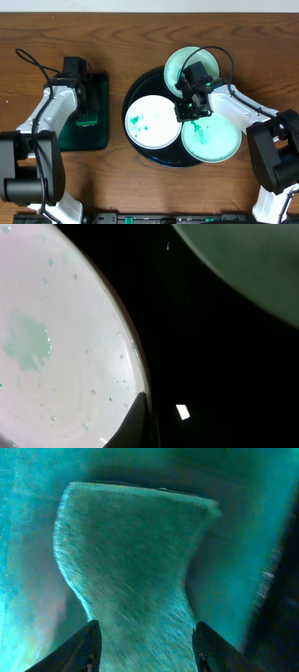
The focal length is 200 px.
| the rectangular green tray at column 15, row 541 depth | 11.8 cm |
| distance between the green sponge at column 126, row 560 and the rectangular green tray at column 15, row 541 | 6.7 cm |
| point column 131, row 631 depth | 12.6 cm |
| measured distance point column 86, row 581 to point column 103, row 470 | 6.4 cm |
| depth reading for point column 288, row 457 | 10.8 cm |
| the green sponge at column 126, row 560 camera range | 11.8 cm |
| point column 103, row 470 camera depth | 11.0 cm |
